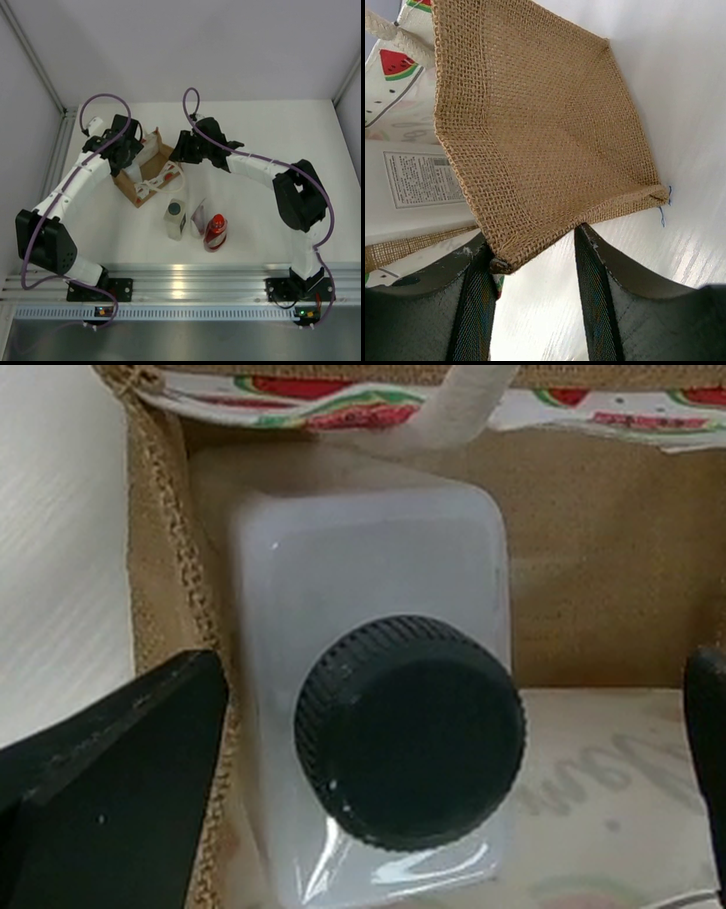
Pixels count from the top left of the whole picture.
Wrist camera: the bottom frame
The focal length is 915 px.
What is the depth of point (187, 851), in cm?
13.0
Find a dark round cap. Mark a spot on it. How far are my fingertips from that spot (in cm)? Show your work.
Where the fingertips would meet: pixel (444, 673), depth ~ 14.9 cm
Dark round cap: pixel (377, 721), depth ~ 13.5 cm
Forward = object depth - fingertip depth = 13.5 - 14.9 = -1.4 cm
Right of the fingertips ~ -1.0 cm
Down from the fingertips ~ 0.5 cm
Straight-line distance = sqrt(forward**2 + right**2 + down**2) = sqrt((-1.4)**2 + (-1.0)**2 + 0.5**2) = 1.8 cm
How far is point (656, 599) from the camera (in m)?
0.343
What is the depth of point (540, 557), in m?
0.328
